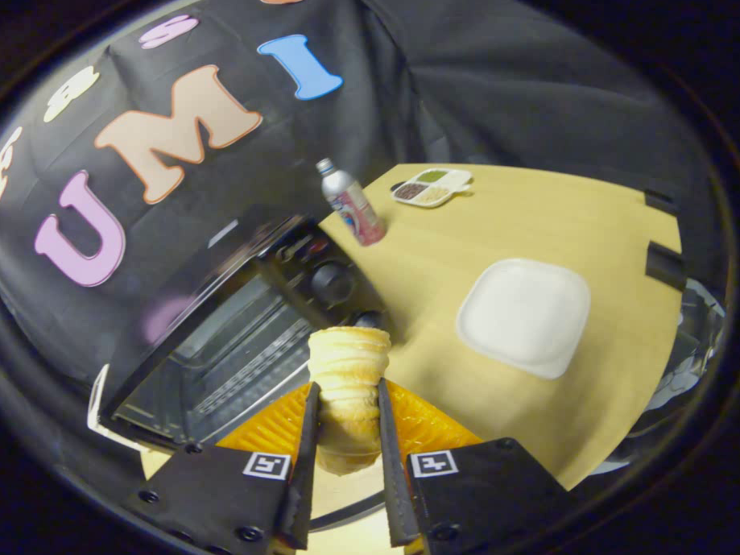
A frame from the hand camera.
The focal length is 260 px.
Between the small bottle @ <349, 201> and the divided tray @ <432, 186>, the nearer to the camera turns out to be the small bottle.
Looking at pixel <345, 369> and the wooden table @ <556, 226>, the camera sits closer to pixel <345, 369>.
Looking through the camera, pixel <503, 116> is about 0.56 meters away.
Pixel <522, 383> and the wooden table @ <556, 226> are 0.27 meters apart.
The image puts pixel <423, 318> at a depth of 0.31 meters.
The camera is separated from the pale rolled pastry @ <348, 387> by 0.12 meters.
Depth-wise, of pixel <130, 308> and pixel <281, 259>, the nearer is pixel <281, 259>.
